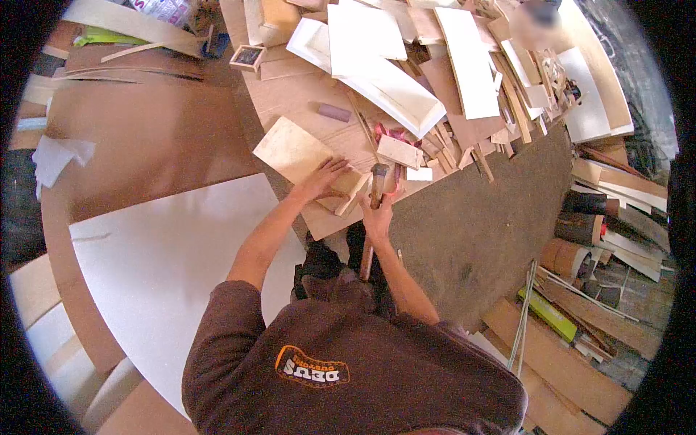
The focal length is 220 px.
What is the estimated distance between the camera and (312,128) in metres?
0.67

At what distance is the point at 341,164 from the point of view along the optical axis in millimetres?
648

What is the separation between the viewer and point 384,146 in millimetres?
687

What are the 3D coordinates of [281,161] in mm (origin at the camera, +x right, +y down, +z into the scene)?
(-188, -141, 631)

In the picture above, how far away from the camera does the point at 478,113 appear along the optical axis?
0.64 metres

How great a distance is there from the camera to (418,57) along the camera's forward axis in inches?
24.02

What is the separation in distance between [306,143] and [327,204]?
19.7cm

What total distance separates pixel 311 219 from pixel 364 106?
40.9cm

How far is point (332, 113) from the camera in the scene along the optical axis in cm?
66.9

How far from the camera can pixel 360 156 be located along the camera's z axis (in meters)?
0.69

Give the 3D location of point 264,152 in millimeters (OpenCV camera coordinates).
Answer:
(-245, -172, 627)

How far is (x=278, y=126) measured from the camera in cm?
62.8

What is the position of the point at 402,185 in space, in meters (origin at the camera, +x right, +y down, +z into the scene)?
(0.188, -0.079, 0.710)

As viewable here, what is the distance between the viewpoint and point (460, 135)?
70.9 centimetres
